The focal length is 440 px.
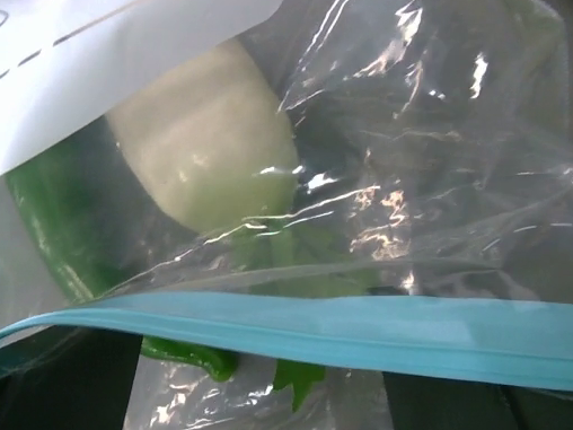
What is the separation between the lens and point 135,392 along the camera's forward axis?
17.6 cm

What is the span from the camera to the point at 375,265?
0.518 feet

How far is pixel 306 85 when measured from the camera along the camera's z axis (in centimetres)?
17.6

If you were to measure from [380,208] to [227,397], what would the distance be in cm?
9.1

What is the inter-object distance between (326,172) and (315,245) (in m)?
0.028

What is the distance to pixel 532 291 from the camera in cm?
14.3

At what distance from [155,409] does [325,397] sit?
0.231ft

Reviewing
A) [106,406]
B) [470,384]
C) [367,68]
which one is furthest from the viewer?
[367,68]

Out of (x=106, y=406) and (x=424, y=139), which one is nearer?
(x=106, y=406)

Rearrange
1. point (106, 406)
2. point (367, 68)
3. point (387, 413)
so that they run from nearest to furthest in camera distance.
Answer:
1. point (106, 406)
2. point (387, 413)
3. point (367, 68)

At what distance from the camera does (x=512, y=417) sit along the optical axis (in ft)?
0.213

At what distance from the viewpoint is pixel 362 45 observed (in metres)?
0.172

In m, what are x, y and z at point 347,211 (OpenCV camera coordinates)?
(0.022, -0.001, 0.163)

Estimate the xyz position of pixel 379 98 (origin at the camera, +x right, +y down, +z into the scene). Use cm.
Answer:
(3.4, -4.3, 16.7)

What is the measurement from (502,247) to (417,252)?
0.027m

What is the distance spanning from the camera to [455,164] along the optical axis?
6.14 inches

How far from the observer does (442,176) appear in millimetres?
156

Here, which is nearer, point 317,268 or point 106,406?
point 106,406

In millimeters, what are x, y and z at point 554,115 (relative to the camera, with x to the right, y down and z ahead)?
(89, -33, 150)

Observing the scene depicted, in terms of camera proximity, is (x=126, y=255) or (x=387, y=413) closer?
(x=387, y=413)

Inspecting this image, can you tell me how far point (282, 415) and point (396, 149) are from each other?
105mm

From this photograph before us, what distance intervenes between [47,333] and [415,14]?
16.1 cm

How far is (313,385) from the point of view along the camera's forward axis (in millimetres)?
156
